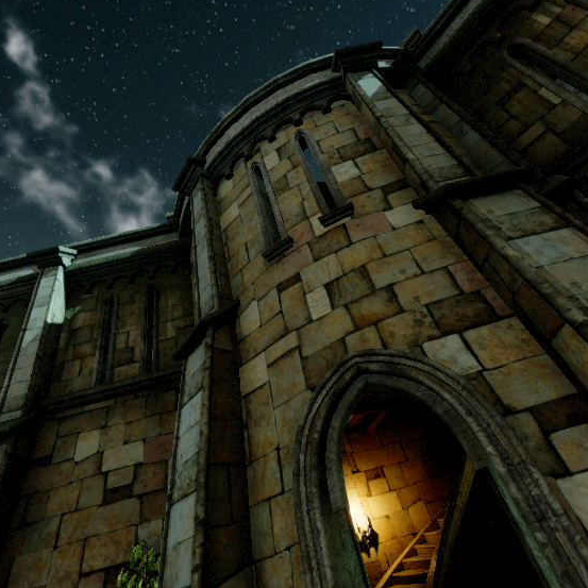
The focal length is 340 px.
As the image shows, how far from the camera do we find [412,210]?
4.71m

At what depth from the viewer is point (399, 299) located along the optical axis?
385 cm

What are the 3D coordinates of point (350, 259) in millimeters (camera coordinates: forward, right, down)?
(4482, 737, -440)

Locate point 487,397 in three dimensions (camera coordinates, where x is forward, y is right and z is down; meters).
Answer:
(2.95, 1.69, 0.90)

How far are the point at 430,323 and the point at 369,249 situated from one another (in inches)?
52.8

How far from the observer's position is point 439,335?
3.45 meters

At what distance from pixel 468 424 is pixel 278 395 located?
2050mm

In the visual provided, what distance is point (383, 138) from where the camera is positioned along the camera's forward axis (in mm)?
5585

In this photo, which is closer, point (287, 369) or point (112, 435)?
point (287, 369)

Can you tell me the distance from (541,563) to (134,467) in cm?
558

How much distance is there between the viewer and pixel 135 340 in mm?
7380

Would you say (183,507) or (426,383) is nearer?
(426,383)

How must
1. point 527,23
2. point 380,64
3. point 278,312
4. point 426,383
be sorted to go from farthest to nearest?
point 380,64 → point 527,23 → point 278,312 → point 426,383

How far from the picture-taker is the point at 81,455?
5829 millimetres

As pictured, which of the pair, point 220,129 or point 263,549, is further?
point 220,129

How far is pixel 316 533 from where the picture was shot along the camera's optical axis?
2.96 meters

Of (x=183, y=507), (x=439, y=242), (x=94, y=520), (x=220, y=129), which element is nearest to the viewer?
(x=183, y=507)

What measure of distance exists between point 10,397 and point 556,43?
11.1m

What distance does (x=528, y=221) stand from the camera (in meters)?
3.47

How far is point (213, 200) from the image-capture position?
727 cm

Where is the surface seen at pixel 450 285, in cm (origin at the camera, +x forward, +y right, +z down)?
(379, 173, -9)

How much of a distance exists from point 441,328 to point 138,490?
523 centimetres

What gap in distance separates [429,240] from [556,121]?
289 cm
